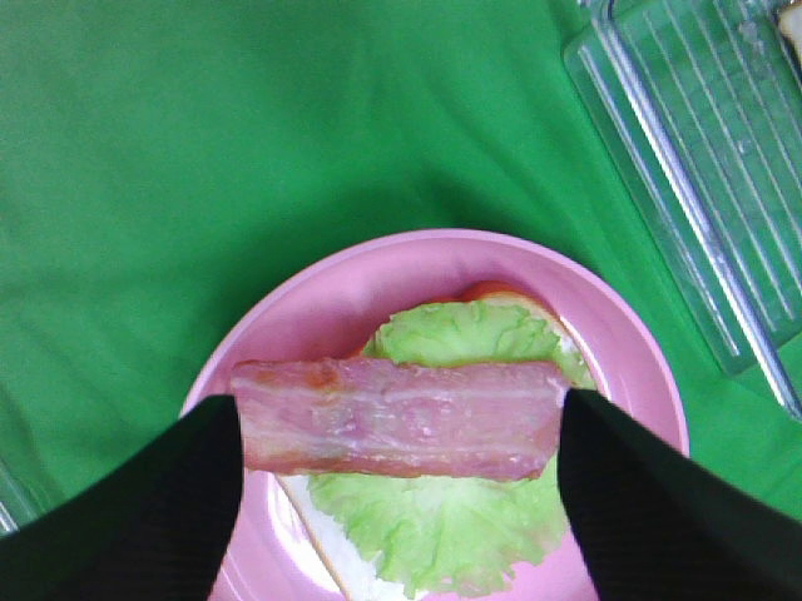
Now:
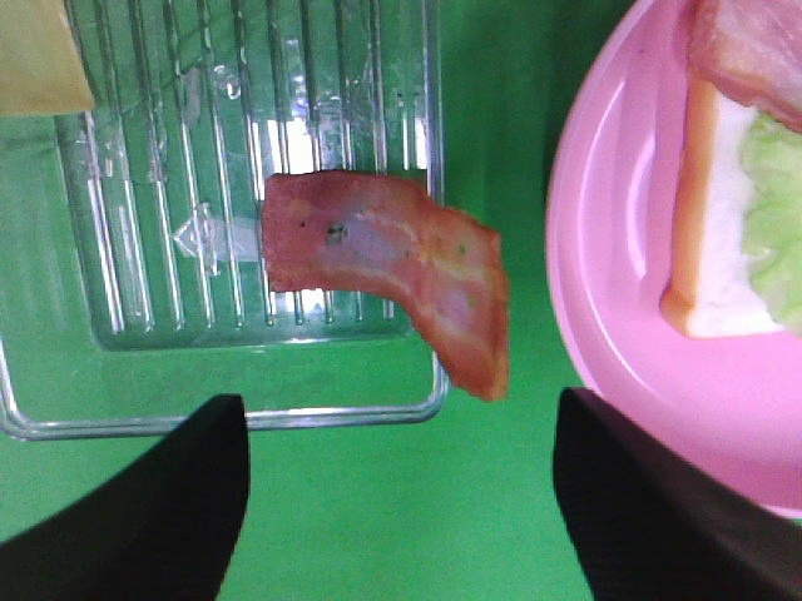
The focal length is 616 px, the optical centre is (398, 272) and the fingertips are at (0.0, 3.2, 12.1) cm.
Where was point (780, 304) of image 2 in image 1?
[411, 582]
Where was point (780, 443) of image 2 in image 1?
out of view
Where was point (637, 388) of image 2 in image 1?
out of view
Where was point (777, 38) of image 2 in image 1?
[287, 424]
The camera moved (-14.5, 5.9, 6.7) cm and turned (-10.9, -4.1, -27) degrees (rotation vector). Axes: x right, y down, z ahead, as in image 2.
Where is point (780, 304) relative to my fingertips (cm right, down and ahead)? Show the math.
Same point in image 1: (411, 582)
Lens distortion: small
Corrected for the turn = (411, 582) rotated by (10.9, 4.1, 27) degrees = (345, 434)
Parallax in x = 345 - 780 = -435 px
Pixels from centre = 345 - 398 = -53 px
Depth = (focal length × move right - pixels from centre × move ahead) / parallax = (616 × (-14.5) - (-53) × 6.7) / (-435) = (-8932 - (-355.1)) / (-435) = -8576.9 / (-435) = 19.7 cm
Right of the camera ≈ 12.0 cm
Down from the camera ≈ 1.0 cm
Offset = (right, down, depth) - fingertips = (12.0, 1.0, 19.7) - (0.0, 3.2, 12.1) = (12.0, -2.2, 7.6) cm
Is that point where the fingertips would close? no
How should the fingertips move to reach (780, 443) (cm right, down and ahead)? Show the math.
Same point in image 1: out of view, so can't triangulate
Estimated depth ≈ 23.0 cm
Right of the camera ≈ 14.1 cm
Down from the camera ≈ 6.3 cm
Offset = (right, down, depth) - fingertips = (14.1, 6.3, 23.0) - (0.0, 3.2, 12.1) = (14.1, 3.1, 10.9) cm
Is that point where the fingertips would close? no
